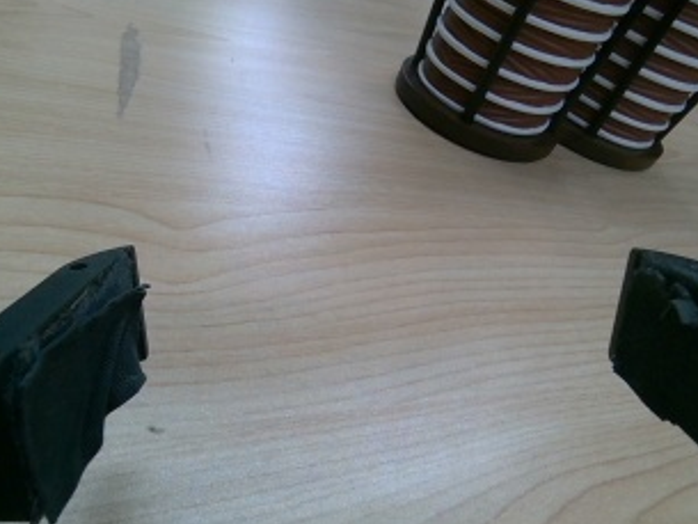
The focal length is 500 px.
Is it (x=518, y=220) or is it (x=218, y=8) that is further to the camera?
(x=218, y=8)

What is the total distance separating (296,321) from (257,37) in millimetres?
216

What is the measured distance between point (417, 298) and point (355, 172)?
0.247 feet

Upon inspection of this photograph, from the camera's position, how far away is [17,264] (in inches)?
5.56

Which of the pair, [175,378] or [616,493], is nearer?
[175,378]

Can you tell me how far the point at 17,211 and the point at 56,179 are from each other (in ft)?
0.065

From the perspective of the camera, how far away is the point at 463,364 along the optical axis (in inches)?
6.68

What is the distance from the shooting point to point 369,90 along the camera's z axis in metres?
0.299

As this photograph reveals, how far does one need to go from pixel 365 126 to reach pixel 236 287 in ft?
0.455

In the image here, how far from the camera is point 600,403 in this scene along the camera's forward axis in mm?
178

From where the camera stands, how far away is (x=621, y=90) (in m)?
0.305

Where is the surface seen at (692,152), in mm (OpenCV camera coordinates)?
(275, -88, 408)

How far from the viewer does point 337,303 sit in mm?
171

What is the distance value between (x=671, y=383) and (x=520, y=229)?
6.58 inches

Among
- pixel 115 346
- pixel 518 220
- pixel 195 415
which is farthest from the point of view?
pixel 518 220

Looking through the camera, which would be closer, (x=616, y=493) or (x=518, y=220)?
(x=616, y=493)

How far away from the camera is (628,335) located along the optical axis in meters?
0.090

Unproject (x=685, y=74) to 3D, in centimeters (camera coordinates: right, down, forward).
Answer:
(19.7, -11.0, 29.8)

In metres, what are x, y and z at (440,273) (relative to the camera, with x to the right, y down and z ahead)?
(0.036, 0.005, 0.200)

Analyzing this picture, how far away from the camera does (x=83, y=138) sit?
188mm

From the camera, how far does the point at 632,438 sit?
0.563 feet

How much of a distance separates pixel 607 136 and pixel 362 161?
184mm

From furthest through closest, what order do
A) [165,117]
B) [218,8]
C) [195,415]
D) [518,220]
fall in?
[218,8] > [518,220] > [165,117] > [195,415]
